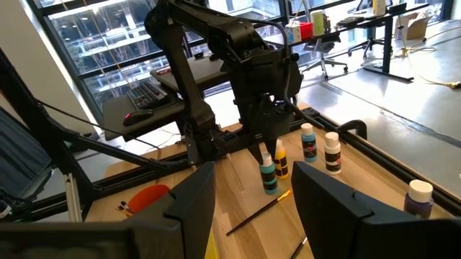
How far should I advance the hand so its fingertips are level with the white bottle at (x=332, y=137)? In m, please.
Approx. 0.369 m.
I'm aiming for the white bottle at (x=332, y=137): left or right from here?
Right, judging by the image.
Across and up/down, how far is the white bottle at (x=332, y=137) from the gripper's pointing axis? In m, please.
Move the gripper 0.199 m to the right and 0.137 m down.
